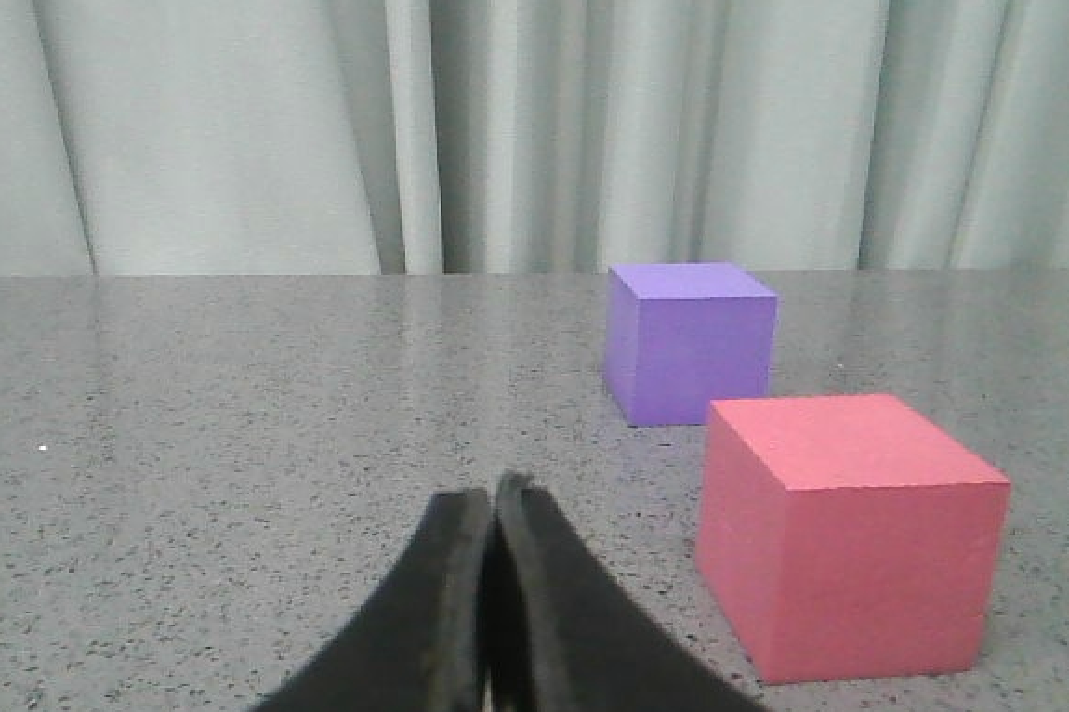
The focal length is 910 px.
gripper aperture needed for the pinkish-red block?
[A] 8.6 centimetres [B] 4.2 centimetres
[A]
Tell me the width of the purple cube in the real world.
[A] 3.5 centimetres [B] 7.6 centimetres
[B]
The pinkish-red block or the purple cube, farther from camera?
[A] the purple cube [B] the pinkish-red block
[A]
